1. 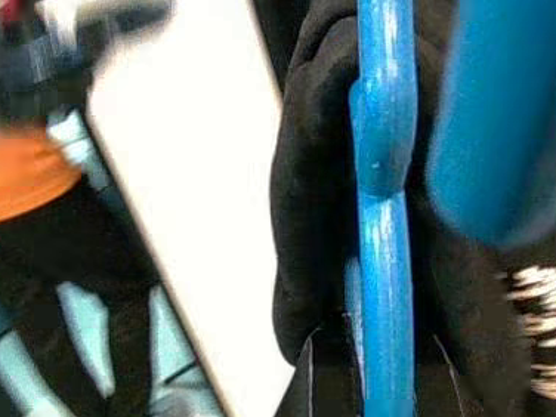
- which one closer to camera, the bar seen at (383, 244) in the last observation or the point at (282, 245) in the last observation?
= bar seen at (383, 244) in the last observation
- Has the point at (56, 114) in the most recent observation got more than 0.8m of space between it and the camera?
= No
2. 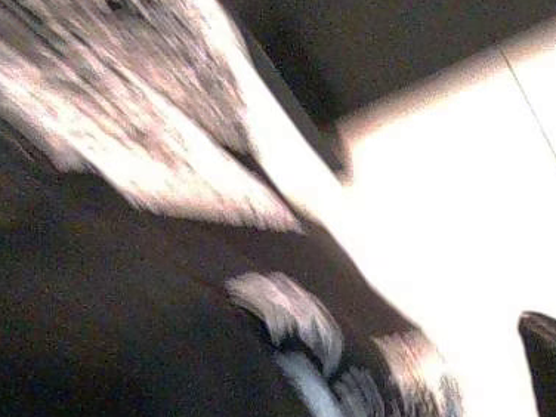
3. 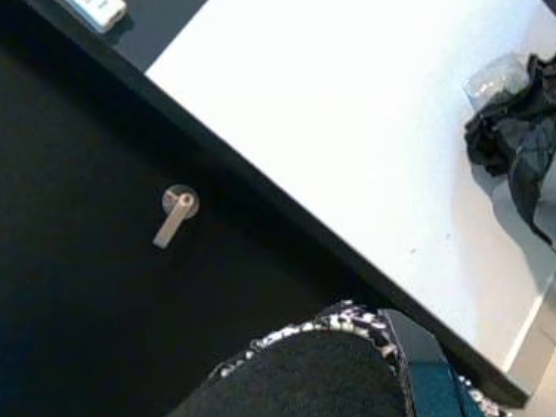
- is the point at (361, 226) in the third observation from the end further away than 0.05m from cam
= Yes
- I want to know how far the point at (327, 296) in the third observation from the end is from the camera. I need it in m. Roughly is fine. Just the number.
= 0.10
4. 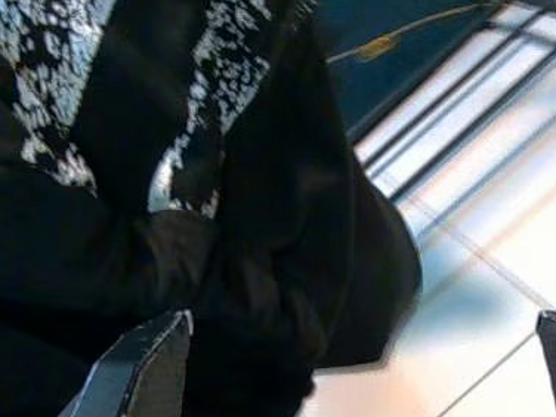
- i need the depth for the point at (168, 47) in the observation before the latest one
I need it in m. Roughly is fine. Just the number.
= 1.09
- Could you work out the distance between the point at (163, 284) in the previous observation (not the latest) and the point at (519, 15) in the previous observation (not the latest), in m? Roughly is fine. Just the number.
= 1.00
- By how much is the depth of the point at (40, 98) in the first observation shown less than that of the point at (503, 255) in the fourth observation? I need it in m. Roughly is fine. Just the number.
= 0.57
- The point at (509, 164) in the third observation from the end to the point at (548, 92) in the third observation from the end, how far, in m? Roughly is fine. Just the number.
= 0.17
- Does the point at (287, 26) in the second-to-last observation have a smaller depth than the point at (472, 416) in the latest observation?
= No
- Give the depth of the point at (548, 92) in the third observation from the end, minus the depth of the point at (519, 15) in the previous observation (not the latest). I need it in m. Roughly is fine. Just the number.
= -0.40
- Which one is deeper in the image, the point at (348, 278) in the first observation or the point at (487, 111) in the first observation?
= point at (348, 278) in the first observation
